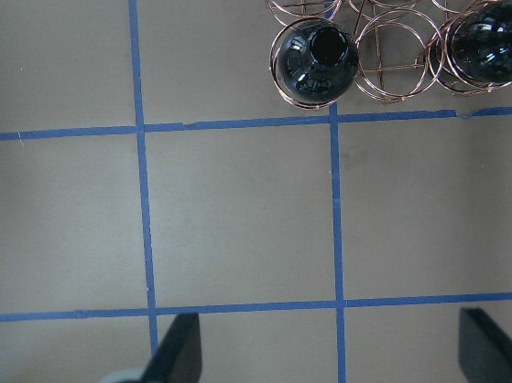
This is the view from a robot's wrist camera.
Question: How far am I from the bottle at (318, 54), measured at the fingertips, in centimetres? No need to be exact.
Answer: approximately 17 cm

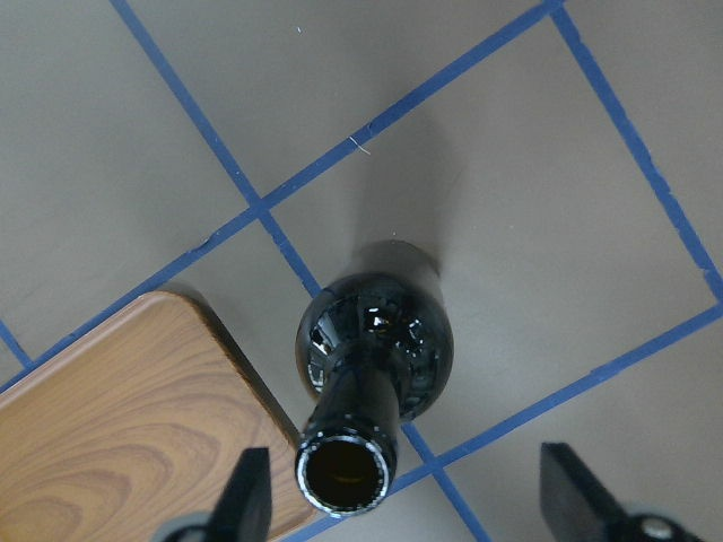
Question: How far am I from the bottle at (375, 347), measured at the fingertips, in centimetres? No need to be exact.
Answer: approximately 5 cm

